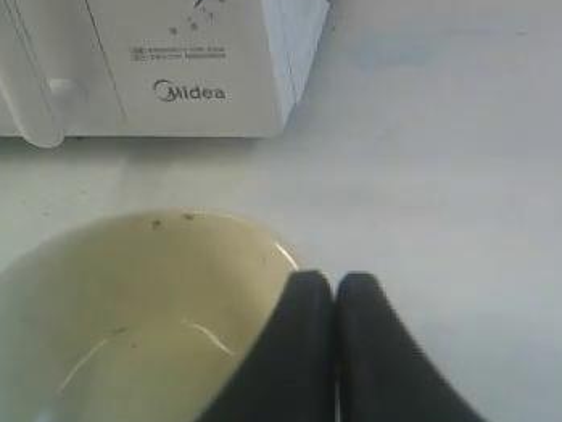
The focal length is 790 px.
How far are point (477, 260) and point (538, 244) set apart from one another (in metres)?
0.026

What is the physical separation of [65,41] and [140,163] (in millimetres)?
74

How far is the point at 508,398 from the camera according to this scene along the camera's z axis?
0.273 metres

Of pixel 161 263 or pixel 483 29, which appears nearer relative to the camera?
pixel 161 263

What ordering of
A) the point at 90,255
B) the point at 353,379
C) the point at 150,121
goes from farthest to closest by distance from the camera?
1. the point at 150,121
2. the point at 90,255
3. the point at 353,379

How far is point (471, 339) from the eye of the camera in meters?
0.293

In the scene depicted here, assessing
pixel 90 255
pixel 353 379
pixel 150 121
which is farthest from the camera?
pixel 150 121

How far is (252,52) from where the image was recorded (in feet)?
1.138

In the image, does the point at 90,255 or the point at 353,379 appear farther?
the point at 90,255

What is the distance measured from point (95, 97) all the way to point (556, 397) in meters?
0.240

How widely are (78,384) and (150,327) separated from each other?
0.099 feet

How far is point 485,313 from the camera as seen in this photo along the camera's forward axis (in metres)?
0.300

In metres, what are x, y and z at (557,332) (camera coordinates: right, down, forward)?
(0.100, 0.043, 0.289)

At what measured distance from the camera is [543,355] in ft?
0.930

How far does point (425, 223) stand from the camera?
340mm

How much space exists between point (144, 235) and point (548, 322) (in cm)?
14.9

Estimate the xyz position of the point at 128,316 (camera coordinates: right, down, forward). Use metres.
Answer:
(-0.055, 0.037, 0.295)

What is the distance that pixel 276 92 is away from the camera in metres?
0.361

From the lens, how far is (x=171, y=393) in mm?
283

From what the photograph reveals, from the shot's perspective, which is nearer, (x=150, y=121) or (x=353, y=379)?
(x=353, y=379)

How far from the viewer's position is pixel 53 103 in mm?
363

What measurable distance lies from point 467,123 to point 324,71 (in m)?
0.094

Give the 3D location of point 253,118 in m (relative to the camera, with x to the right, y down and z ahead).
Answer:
(-0.013, -0.044, 0.372)
